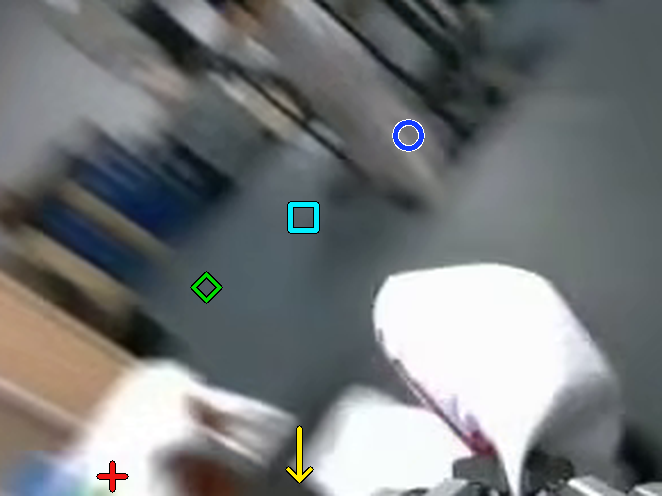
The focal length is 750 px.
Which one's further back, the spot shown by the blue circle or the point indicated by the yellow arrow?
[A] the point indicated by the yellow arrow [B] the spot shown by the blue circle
B

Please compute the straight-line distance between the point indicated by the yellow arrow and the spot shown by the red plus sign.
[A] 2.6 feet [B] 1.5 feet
B

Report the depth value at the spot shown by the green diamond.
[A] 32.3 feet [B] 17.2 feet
B

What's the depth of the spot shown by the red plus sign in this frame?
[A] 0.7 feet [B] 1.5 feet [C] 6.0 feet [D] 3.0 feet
D

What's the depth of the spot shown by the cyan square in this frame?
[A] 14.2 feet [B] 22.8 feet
A

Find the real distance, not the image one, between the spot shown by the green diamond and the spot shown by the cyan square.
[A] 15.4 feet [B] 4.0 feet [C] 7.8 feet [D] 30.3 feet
B

